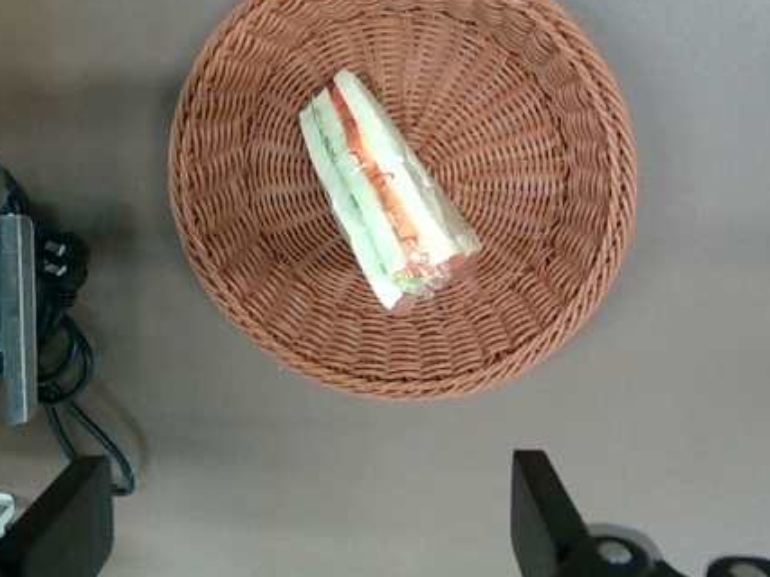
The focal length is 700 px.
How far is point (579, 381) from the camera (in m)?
0.520
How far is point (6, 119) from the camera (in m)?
0.510
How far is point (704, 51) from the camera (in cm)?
45.2
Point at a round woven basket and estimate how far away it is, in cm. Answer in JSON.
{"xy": [549, 87], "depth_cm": 44.8}
